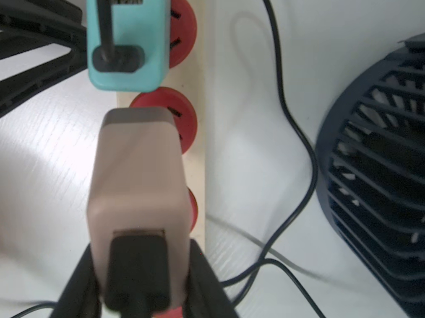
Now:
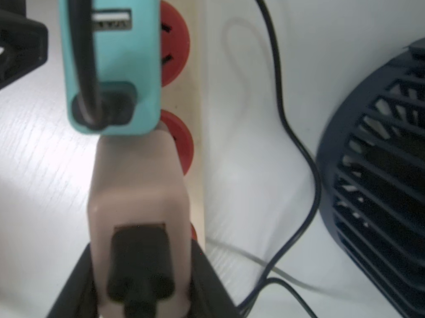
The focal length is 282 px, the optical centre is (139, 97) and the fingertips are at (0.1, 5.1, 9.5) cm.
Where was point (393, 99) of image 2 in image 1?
[388, 88]
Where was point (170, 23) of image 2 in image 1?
[179, 11]
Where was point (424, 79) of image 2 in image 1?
[418, 70]
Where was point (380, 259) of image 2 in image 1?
[374, 241]
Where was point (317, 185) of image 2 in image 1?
[314, 170]
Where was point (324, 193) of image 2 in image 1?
[320, 177]
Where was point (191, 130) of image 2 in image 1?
[196, 108]
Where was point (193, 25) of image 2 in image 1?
[200, 13]
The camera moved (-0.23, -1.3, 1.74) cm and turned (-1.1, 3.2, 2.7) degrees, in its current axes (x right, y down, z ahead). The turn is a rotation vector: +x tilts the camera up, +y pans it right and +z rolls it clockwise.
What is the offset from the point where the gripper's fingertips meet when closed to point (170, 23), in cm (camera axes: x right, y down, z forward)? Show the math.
In image 1: (179, 11)
Lens distortion: small, but non-square pixels can throw off triangulation
Estimated depth ≈ 11.4 cm
Right of the camera ≈ 1.3 cm
Down from the camera ≈ -2.8 cm
Offset = (right, down, depth) - fingertips = (1.3, -2.8, 11.4) - (0.1, 5.1, 9.5) = (1.2, -7.9, 1.9) cm
If I closed now, would that point be between the fingertips? no
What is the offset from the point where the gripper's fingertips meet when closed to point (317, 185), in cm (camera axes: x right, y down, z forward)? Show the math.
In image 1: (314, 170)
Lens distortion: small
Corrected for the turn = (314, 170) rotated by (1.1, -3.2, -2.7) degrees = (295, 154)
Shift in y = 154 - 185 = -31 px
Pixels from centre = 154 - 97 = 57 px
Depth = (focal length × move down - pixels from centre × move ahead) / shift = (282 × (-1.3) - 57 × 1.74) / (-31) = (-366.6 - 99.18) / (-31) = -465.78 / (-31) = 15.0 cm
Right of the camera ≈ 9.5 cm
Down from the camera ≈ 4.4 cm
Offset = (right, down, depth) - fingertips = (9.5, 4.4, 15.0) - (0.1, 5.1, 9.5) = (9.4, -0.7, 5.5) cm
If I closed now, would that point be between the fingertips? no
